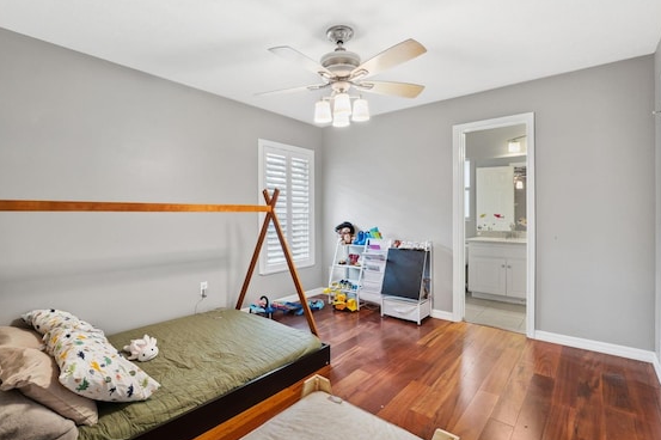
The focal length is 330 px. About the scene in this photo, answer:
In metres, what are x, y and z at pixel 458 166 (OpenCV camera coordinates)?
(1.48, -0.62, 3.88)

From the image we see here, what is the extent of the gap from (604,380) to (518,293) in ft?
6.85

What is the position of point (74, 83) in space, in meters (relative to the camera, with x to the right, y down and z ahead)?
(-2.08, -1.11, 2.63)

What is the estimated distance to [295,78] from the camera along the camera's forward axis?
3.21 meters

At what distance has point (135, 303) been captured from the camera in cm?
299

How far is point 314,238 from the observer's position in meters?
5.00

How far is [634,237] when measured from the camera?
2.95 metres

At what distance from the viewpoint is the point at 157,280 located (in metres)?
3.15

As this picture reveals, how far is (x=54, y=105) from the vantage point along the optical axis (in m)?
2.53

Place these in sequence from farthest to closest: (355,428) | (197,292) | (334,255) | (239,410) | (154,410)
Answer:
(334,255)
(197,292)
(239,410)
(154,410)
(355,428)

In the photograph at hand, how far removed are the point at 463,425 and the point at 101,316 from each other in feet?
9.51

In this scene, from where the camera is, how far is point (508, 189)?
5.16 metres

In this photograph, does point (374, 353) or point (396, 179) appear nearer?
point (374, 353)

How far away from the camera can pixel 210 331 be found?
2778 mm

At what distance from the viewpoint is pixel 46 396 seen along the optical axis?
140 centimetres

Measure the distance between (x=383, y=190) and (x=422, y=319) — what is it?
5.67 feet

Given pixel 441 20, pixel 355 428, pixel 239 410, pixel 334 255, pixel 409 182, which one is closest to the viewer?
pixel 355 428

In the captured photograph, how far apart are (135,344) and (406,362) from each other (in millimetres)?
2139

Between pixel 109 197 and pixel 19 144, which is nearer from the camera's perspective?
pixel 19 144

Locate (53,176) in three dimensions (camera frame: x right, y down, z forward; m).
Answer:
(-2.18, -0.34, 2.53)

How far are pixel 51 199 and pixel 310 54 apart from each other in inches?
92.2

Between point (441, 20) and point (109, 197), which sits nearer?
point (441, 20)

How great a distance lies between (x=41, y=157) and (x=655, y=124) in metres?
4.92
